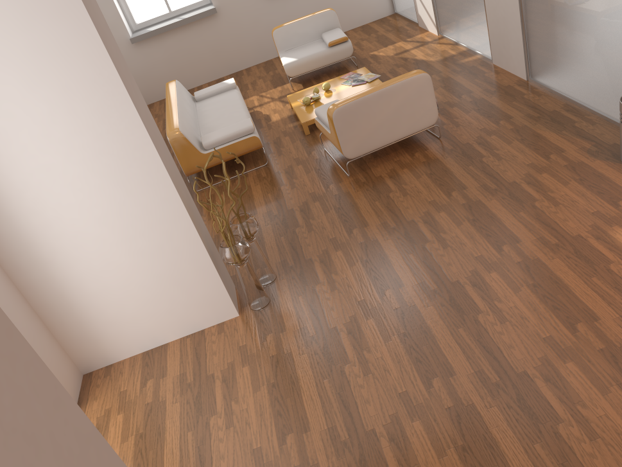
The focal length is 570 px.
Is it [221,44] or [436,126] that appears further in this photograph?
[221,44]

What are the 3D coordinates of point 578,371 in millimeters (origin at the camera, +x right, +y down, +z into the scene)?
(1277, 660, 2717)

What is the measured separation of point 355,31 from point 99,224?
6506 millimetres

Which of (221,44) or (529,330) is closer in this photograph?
(529,330)

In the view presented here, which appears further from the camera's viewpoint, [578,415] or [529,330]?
[529,330]

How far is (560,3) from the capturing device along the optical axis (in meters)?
4.52

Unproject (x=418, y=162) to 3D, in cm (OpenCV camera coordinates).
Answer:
(91, -60, 483)

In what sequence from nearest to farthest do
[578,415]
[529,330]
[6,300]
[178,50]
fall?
[578,415]
[529,330]
[6,300]
[178,50]

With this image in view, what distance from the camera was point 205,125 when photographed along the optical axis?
6129 mm

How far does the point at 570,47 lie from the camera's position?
15.1 feet

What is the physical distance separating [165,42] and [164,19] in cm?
42

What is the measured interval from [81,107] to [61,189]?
0.49 m

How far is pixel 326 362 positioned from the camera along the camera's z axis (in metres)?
3.26

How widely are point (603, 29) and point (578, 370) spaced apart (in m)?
2.70

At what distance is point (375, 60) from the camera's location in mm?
7357

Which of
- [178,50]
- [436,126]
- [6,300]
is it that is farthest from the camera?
[178,50]

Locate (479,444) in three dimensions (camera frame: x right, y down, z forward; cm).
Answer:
(76, 95, 257)

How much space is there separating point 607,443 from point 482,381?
61cm

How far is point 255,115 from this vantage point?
7008 millimetres

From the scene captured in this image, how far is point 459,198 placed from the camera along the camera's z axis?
13.8ft

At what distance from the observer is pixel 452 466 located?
252 centimetres

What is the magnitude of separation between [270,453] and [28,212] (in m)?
1.88

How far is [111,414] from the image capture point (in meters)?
3.45
